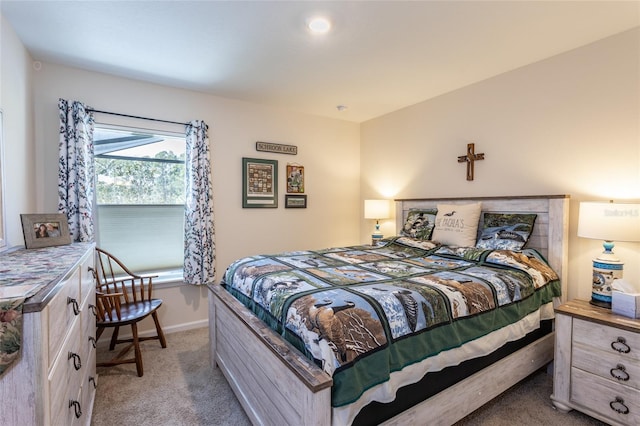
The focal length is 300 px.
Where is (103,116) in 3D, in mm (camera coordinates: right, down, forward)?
(-1995, -889, 2803)

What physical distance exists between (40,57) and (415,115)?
143 inches

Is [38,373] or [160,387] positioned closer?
[38,373]

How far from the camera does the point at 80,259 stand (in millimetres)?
1577

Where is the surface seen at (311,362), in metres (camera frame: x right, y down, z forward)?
(-0.04, 0.64, 1.29)

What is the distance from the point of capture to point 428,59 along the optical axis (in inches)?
100.0

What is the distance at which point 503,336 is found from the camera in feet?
6.12

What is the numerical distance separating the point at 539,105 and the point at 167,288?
12.7 feet

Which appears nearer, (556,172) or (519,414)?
(519,414)

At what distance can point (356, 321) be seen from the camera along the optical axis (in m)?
1.33

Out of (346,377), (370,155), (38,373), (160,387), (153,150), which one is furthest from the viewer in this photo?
(370,155)

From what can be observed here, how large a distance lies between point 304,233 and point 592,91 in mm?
3100

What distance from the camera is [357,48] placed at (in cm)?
236

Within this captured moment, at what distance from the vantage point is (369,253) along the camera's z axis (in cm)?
282

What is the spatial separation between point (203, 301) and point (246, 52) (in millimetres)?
2519

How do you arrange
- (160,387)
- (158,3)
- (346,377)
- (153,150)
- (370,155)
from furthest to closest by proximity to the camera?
(370,155) > (153,150) > (160,387) > (158,3) > (346,377)

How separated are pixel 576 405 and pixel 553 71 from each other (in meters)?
2.46

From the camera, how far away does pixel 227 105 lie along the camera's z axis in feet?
11.3

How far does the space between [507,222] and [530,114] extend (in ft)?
3.17

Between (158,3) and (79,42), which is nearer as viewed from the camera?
(158,3)

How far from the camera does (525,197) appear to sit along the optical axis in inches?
103

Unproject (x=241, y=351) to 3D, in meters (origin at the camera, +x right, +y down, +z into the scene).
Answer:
(-0.49, 0.86, 1.88)

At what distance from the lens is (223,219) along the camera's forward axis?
343 centimetres
